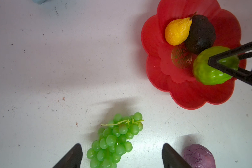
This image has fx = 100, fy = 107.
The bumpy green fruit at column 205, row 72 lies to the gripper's right.
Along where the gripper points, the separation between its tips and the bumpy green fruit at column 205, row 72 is 14.7 cm.
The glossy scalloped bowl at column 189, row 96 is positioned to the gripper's right.
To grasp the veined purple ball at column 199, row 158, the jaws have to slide right.
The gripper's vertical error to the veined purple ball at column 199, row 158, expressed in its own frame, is 13.6 cm down.
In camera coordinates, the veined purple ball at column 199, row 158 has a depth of 22.6 cm.
